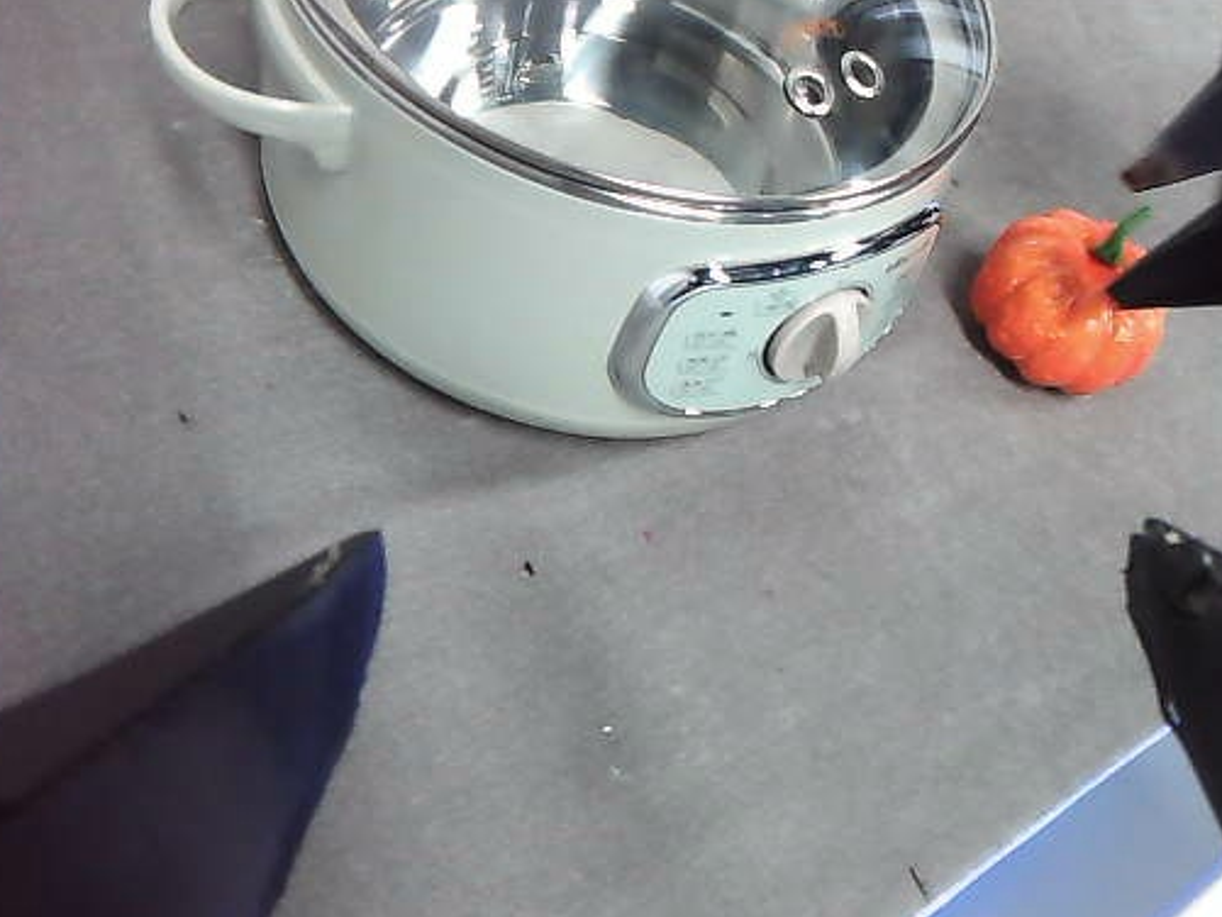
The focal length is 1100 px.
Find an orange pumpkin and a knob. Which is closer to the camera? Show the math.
Orange pumpkin: at (1045, 306), depth ≈ 46.7 cm
Knob: at (818, 342), depth ≈ 35.1 cm
Depths: 35.1 < 46.7
Closer: knob
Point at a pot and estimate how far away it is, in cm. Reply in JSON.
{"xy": [628, 62], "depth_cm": 48.8}
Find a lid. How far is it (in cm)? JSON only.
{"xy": [740, 49], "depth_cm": 47.5}
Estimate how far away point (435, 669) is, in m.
0.342
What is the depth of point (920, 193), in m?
0.347
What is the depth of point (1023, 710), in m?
0.393
